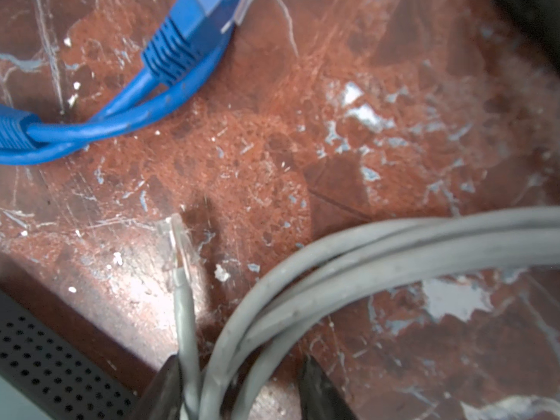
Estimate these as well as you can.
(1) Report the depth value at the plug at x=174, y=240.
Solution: 9.4 cm
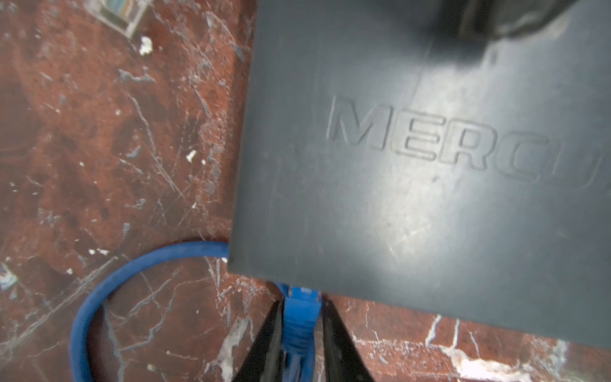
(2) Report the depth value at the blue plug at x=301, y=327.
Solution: 8.1 cm
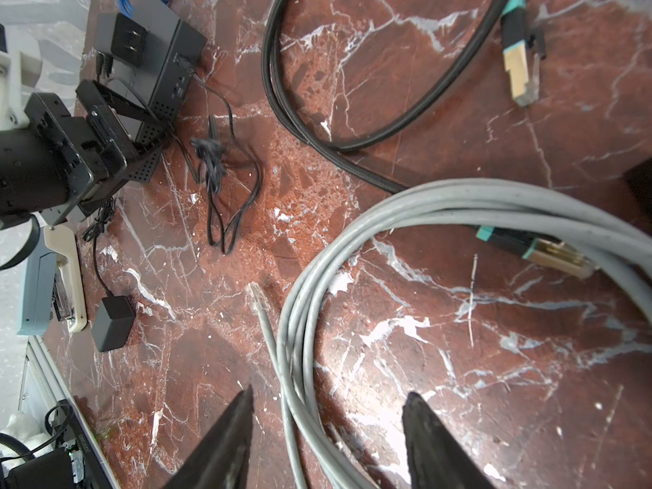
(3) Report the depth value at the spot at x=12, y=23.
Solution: 41.4 cm
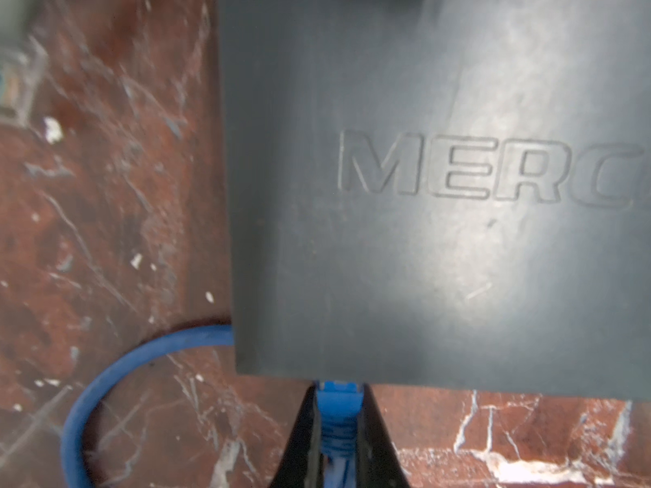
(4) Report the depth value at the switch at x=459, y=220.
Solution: 6.4 cm
